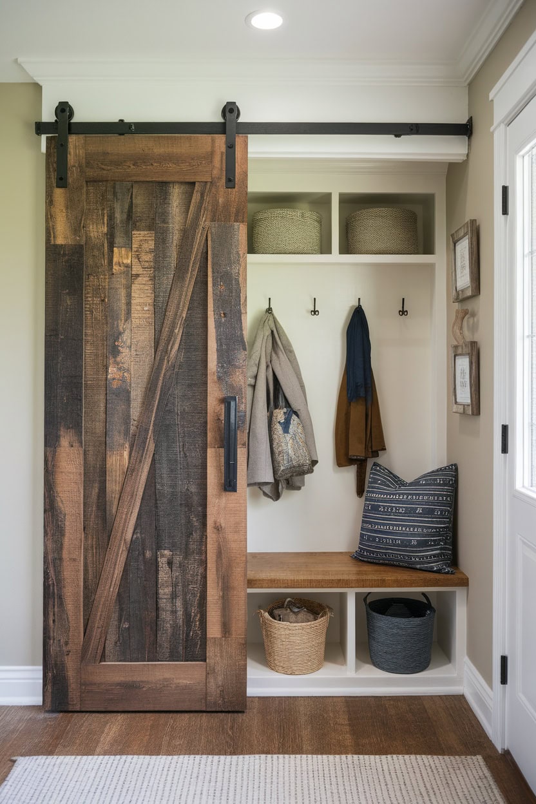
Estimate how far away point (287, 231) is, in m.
3.041
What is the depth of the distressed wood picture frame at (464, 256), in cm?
258.2
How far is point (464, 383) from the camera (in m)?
2.570
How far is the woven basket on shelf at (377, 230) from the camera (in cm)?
303.5
